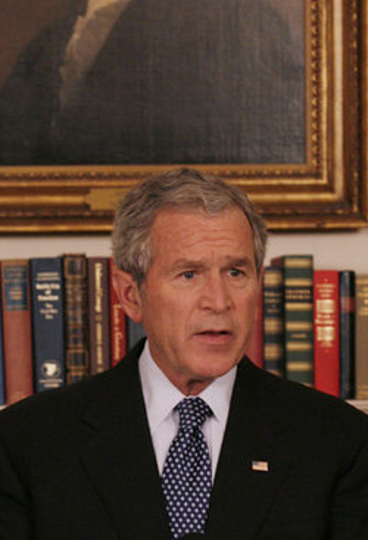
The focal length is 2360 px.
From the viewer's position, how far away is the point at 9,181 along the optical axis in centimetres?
721

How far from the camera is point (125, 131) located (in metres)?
7.26

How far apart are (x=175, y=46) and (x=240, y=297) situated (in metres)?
2.74

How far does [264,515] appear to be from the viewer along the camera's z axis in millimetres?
4448

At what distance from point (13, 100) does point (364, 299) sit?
1.25 meters

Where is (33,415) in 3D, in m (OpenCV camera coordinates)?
(-0.31, 0.30, 4.78)

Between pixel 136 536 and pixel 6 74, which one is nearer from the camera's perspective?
pixel 136 536

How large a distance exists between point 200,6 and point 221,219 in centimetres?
273

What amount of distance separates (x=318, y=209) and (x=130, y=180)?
59cm

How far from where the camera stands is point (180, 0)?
23.8 ft

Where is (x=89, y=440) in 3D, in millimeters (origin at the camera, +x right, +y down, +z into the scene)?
(-187, 336, 4647)

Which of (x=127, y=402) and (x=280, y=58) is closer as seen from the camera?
(x=127, y=402)

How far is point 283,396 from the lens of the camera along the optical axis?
4.86 meters

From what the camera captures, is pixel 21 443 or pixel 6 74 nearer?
pixel 21 443

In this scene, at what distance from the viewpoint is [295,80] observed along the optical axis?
24.0 feet

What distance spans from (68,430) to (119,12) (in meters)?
2.78

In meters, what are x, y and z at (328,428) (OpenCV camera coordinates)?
(0.29, 0.32, 4.75)

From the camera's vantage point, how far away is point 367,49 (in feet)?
23.8

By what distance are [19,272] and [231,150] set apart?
85 centimetres

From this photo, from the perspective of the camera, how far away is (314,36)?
7286 millimetres

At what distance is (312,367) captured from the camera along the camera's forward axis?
6913 mm
